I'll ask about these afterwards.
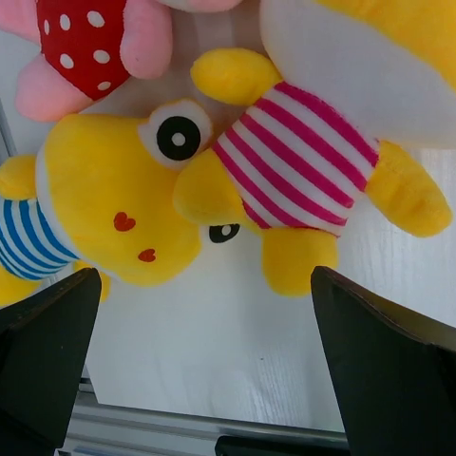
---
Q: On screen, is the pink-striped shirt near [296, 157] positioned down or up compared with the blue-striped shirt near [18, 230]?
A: up
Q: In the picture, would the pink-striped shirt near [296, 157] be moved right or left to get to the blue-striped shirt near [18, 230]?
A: left
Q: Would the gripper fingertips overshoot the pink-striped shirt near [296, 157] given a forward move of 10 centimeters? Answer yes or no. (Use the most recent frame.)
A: yes
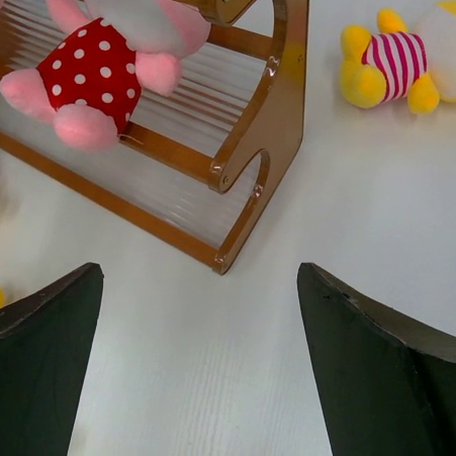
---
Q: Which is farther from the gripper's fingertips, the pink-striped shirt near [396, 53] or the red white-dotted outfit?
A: pink-striped shirt
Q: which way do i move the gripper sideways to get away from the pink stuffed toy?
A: right
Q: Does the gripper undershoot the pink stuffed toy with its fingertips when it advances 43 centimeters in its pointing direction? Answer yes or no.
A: no
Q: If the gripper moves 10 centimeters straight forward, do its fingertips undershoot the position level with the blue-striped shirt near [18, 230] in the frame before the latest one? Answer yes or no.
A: no
